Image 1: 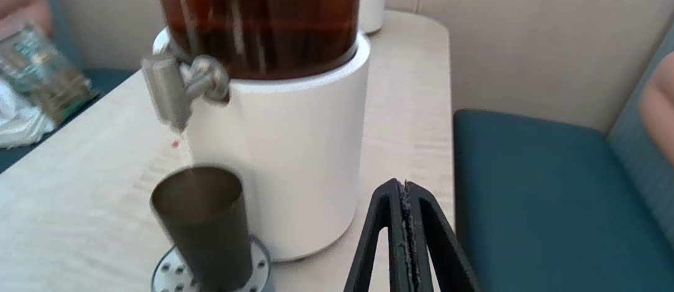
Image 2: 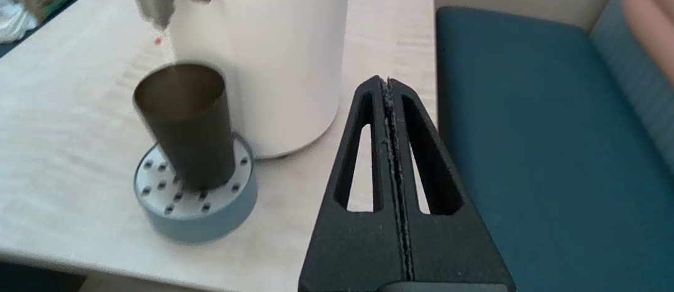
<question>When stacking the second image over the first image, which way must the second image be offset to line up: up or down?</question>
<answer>Down</answer>
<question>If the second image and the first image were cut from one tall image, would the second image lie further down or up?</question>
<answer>Down</answer>
